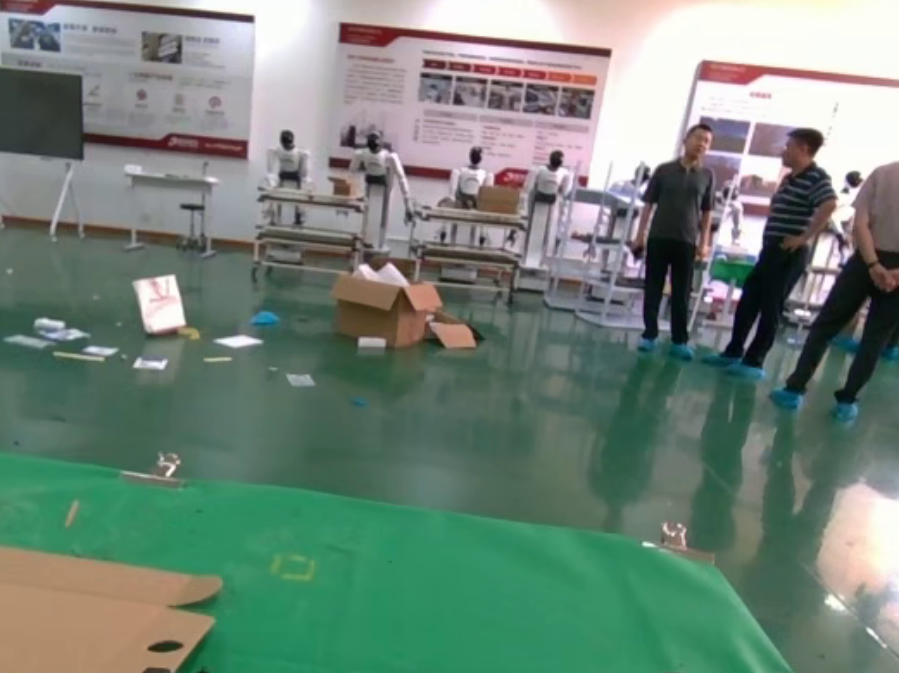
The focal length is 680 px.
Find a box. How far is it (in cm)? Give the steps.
Location: (371, 309)
Edge pixels: (337, 307), (424, 317)
Size in the image = √((424 - 337)² + (317 - 307)²) = 88 px
True size ≈ 58.2 cm
Distance = focal length × true size / size in the image = 680 × 58.2 / 88 = 449.7 cm
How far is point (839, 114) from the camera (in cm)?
495.7
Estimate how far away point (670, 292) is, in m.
4.414
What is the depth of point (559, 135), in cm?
559.6
